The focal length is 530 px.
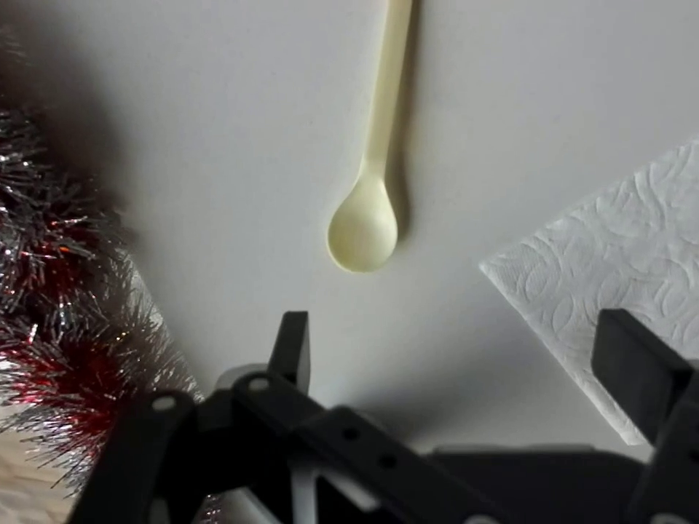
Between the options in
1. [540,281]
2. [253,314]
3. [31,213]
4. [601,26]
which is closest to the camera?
[601,26]

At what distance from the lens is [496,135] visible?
246 mm

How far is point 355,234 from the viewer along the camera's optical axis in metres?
0.275

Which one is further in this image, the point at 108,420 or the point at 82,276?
the point at 108,420

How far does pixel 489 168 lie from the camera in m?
0.255

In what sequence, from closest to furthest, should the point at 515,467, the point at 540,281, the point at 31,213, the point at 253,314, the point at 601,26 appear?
the point at 515,467 < the point at 601,26 < the point at 31,213 < the point at 540,281 < the point at 253,314

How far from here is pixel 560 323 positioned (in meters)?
0.301

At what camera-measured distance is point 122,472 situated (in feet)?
0.293

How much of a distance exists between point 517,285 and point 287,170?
0.452 ft

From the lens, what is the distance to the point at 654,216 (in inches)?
10.22

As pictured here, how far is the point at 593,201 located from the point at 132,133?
0.228 metres

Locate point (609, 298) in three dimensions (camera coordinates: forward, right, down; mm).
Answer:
(288, 140, 20)

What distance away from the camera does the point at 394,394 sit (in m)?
0.347

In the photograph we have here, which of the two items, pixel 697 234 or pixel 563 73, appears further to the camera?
pixel 697 234

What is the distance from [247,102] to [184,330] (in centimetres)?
15.4

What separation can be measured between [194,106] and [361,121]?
80 mm

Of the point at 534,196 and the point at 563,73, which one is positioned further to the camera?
the point at 534,196

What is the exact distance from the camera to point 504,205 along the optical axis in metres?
0.265

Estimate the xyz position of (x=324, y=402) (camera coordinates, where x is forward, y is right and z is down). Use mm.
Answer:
(358, -17, 95)

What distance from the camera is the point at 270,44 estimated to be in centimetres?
23.5

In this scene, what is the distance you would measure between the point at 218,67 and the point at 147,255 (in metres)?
0.119

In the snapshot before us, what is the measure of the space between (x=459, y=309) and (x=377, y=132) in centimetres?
11.7

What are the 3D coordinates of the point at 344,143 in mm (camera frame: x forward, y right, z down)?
(256, -2, -57)
